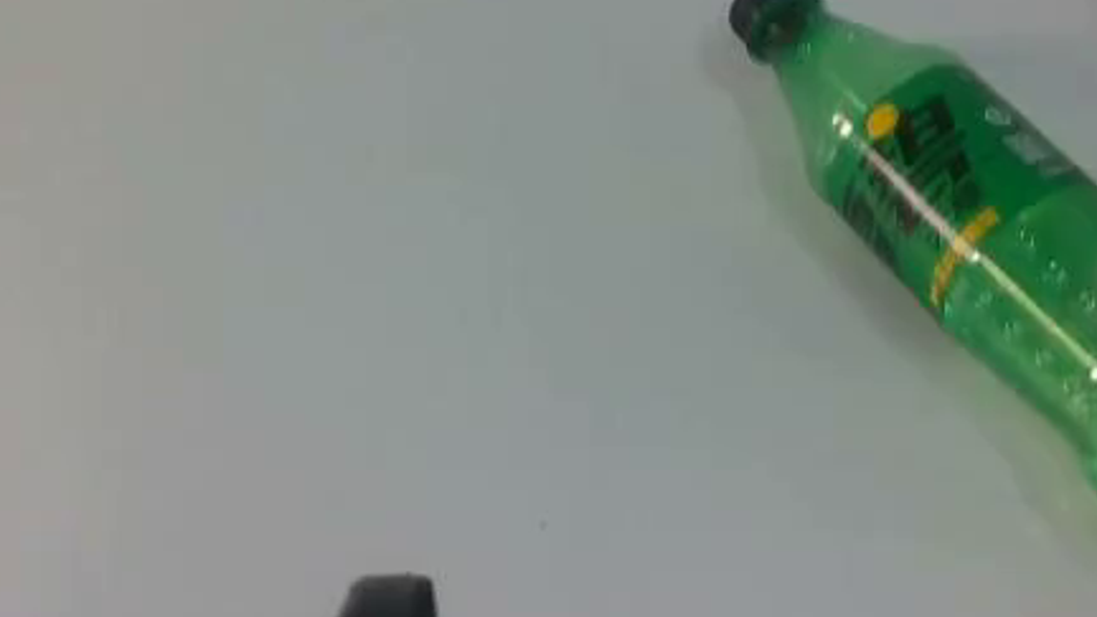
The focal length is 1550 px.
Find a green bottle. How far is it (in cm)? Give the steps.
Pixel: (983, 219)
Opposite edges: (941, 324), (1094, 183)
Apparent size = sqrt((1094 - 941)^2 + (324 - 183)^2) = 208 px
True size: about 5.9 cm
Depth = focal length * true size / apparent size = 1550 * 5.9 / 208 = 44.0 cm
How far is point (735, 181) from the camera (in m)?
0.540
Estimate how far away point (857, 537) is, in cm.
44.6
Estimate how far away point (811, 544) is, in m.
0.447
